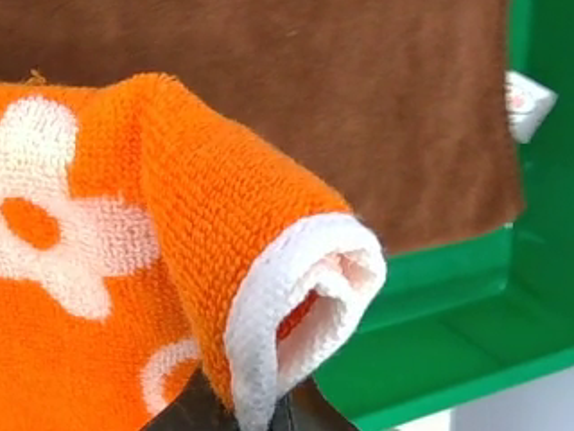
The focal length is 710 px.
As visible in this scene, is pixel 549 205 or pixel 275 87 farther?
pixel 549 205

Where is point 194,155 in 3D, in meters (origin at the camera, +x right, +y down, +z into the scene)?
(-0.016, -0.010, 0.122)

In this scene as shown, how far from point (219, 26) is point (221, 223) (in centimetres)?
14.6

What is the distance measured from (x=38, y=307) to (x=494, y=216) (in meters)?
0.22

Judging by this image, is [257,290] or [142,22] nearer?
[257,290]

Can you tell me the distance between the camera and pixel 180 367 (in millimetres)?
146

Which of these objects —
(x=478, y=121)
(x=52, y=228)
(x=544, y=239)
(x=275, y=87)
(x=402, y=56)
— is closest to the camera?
(x=52, y=228)

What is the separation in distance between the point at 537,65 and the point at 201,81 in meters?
0.17

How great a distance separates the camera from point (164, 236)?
12.0 centimetres

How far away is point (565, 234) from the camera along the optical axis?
0.34 metres

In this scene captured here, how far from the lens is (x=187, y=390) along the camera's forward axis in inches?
4.28

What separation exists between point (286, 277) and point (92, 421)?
0.08 meters

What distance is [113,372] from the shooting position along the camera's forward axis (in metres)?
0.15

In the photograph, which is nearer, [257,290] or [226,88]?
[257,290]

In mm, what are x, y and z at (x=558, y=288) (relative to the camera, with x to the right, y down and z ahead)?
(134, 36, 352)

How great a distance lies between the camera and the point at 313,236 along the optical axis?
102 mm

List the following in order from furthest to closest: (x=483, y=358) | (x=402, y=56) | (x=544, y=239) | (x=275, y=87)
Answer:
(x=544, y=239)
(x=483, y=358)
(x=402, y=56)
(x=275, y=87)

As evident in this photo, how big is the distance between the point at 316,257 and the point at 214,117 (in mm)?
42

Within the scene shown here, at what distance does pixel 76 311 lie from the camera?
15.1 centimetres

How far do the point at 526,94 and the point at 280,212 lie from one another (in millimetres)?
250

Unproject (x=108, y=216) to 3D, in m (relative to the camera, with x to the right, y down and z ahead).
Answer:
(-0.036, 0.000, 0.142)

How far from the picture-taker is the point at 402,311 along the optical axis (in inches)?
13.96

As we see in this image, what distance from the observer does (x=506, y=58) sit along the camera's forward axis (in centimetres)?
30.4
